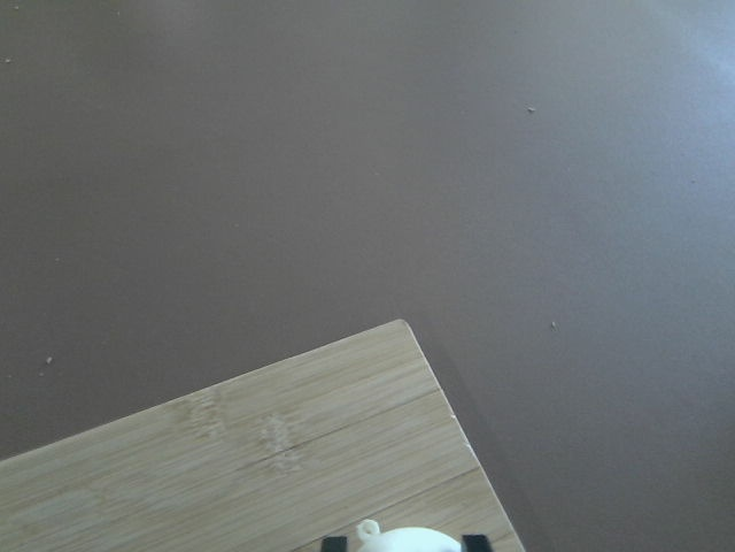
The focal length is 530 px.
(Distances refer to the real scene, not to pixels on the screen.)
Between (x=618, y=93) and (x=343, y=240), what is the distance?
0.20 m

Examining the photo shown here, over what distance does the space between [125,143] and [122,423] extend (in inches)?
6.48

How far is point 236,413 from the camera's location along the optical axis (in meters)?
0.20

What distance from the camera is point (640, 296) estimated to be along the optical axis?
25.1cm

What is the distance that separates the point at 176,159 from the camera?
284mm

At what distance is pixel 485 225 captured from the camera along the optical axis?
26.9 centimetres

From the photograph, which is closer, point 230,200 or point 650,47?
point 230,200

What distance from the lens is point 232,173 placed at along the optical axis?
281mm

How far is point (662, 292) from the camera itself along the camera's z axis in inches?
9.93

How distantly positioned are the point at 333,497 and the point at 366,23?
30.2 centimetres

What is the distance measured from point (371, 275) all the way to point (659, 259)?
0.469 ft

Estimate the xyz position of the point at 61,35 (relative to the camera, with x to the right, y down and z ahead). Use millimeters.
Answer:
(-195, -155, 339)

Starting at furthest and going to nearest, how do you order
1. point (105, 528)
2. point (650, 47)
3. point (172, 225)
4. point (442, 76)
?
point (650, 47)
point (442, 76)
point (172, 225)
point (105, 528)

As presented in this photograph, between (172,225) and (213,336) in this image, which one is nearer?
(213,336)

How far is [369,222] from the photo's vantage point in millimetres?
267

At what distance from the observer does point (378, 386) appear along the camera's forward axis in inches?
8.01

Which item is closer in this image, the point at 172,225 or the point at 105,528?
the point at 105,528

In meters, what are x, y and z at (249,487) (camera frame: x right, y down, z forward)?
(-0.040, 0.071, 0.182)

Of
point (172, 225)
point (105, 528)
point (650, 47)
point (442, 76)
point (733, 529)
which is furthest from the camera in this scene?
point (650, 47)

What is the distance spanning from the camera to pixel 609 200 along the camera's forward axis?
28.2 cm

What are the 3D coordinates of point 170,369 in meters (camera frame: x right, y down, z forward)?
(-0.082, 0.037, 0.221)

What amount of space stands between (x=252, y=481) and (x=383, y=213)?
0.14 meters

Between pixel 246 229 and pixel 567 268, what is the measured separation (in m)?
0.16
